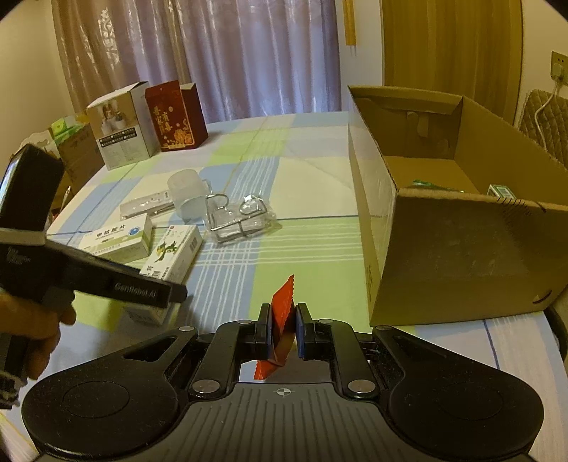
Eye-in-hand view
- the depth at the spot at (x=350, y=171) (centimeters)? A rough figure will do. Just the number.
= 40
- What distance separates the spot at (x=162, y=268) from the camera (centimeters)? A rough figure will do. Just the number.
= 25
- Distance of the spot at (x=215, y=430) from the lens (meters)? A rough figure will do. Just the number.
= 0.04
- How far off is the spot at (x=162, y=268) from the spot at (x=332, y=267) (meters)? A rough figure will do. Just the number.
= 0.17
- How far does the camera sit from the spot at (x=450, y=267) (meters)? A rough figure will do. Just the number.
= 0.15
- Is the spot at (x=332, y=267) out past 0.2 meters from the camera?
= yes
